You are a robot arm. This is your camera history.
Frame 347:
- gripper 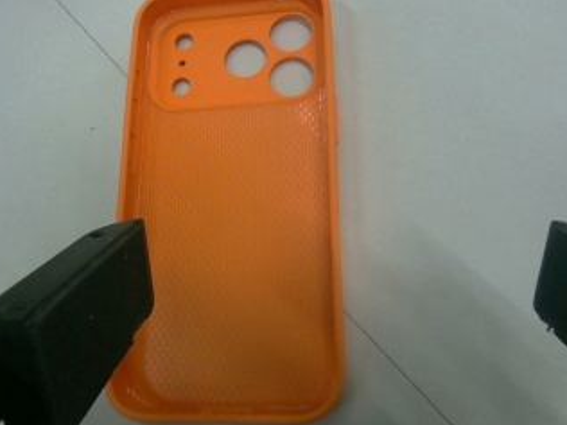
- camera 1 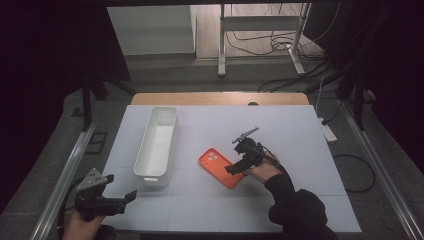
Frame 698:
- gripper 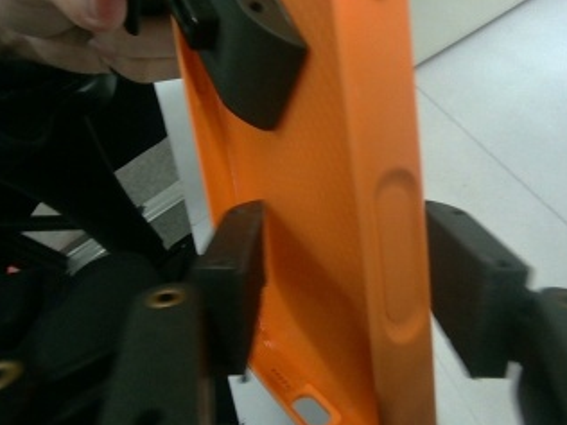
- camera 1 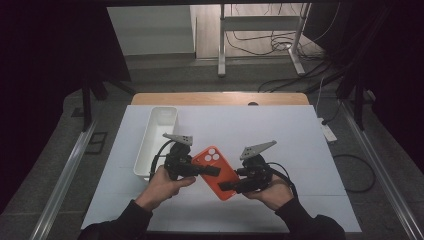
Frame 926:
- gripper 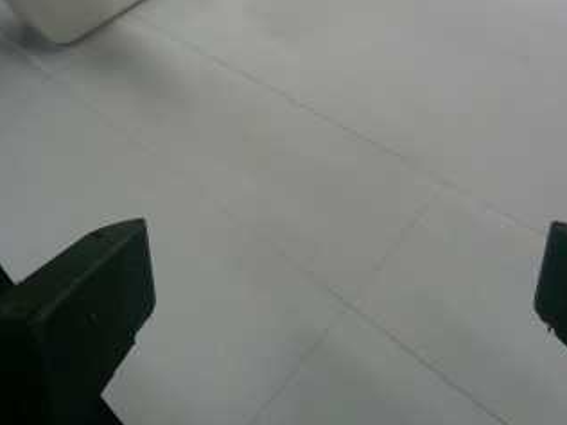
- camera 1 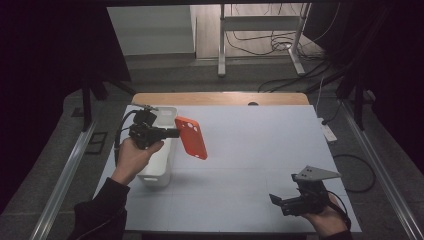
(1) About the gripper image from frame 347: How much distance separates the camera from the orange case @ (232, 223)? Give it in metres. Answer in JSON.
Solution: {"estimate_m": 0.140}
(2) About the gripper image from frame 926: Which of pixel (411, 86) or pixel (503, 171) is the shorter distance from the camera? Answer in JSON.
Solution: {"estimate": "pixel (503, 171)"}
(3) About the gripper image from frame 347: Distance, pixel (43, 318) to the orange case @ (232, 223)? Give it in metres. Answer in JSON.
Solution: {"estimate_m": 0.086}
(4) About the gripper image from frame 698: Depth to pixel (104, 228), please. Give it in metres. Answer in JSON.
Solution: {"estimate_m": 0.453}
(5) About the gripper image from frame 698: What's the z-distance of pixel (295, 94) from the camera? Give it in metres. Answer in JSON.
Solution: {"estimate_m": 0.079}
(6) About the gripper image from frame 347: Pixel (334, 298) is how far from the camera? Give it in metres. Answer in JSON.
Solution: {"estimate_m": 0.125}
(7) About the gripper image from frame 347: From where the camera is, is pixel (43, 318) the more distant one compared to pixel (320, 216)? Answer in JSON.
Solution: {"estimate": false}
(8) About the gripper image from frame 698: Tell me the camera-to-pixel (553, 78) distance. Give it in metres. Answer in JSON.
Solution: {"estimate_m": 0.235}
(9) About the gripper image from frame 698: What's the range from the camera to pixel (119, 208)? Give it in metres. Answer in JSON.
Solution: {"estimate_m": 0.449}
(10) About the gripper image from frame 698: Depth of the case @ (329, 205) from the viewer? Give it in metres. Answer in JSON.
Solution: {"estimate_m": 0.081}
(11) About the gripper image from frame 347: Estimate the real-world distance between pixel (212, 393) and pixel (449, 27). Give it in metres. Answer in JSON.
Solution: {"estimate_m": 0.157}
